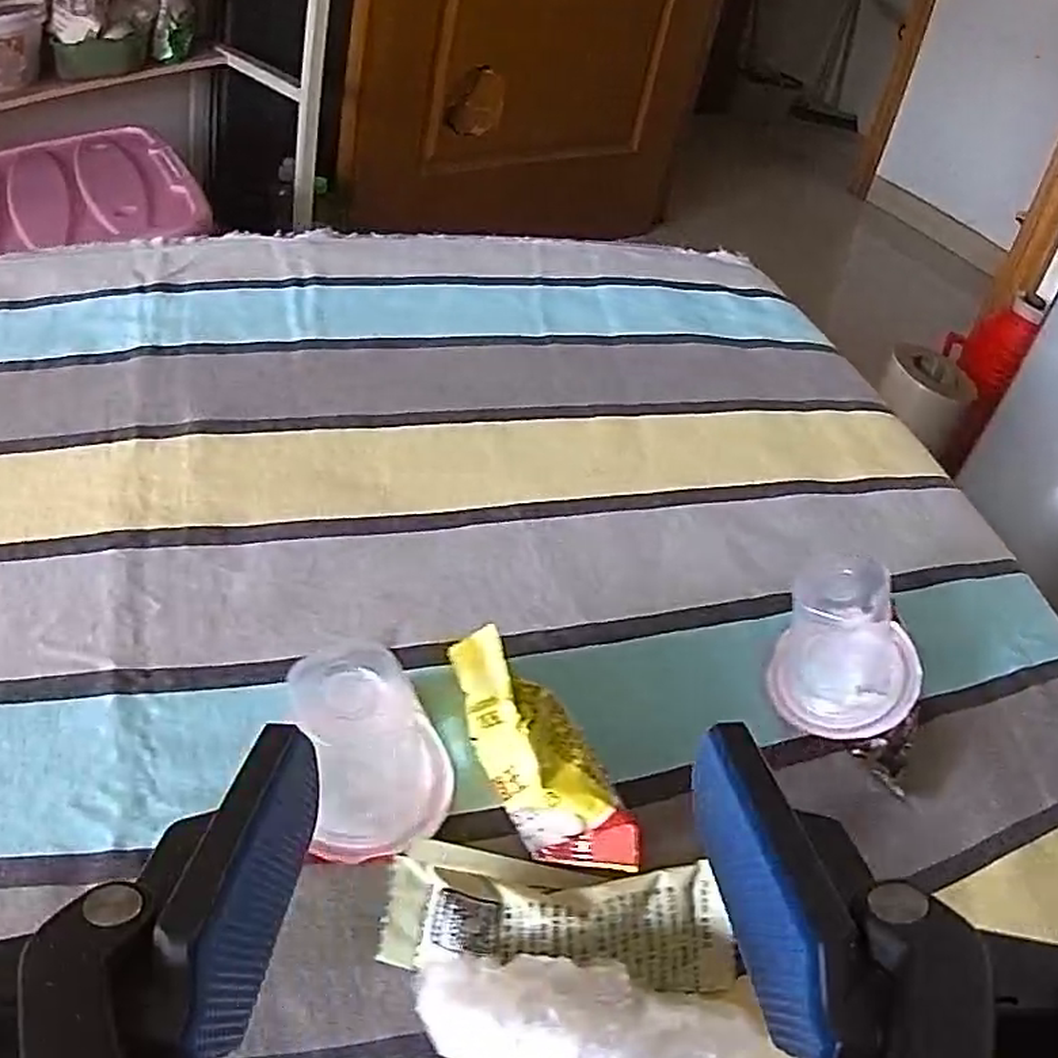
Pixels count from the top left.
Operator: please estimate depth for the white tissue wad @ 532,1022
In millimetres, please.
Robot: About 135 mm.
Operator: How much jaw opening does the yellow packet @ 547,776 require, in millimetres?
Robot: About 23 mm.
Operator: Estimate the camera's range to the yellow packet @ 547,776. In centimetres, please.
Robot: About 17.7 cm.
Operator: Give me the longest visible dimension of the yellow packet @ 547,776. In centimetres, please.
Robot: About 6.1 cm.
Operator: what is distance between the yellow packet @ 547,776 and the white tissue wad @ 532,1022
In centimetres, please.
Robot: About 5.6 cm.
